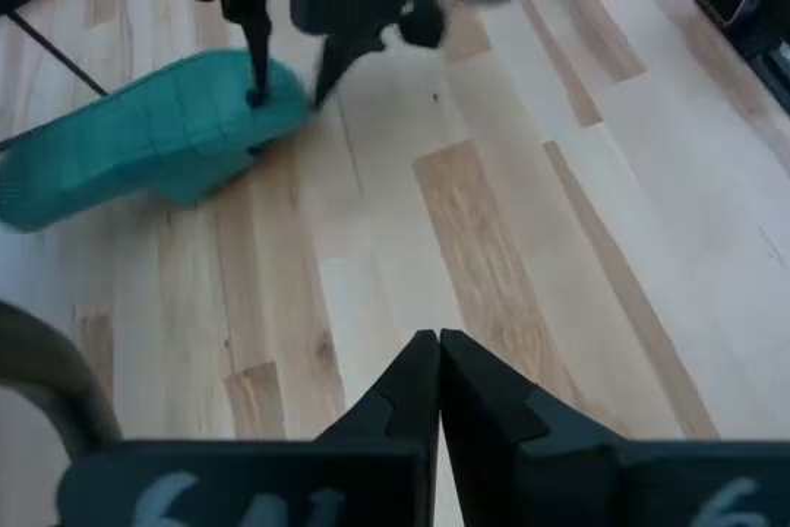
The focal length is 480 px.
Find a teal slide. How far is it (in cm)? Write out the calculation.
Location: (164, 139)
Edges: (3, 220), (296, 78)
Size in the image = √((296 - 3)² + (220 - 78)²) = 326 px
True size ≈ 24.6 cm
Distance = focal length × true size / size in the image = 480 × 24.6 / 326 = 36.2 cm
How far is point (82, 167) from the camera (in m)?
0.35
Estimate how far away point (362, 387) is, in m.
0.30
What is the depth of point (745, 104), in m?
0.30
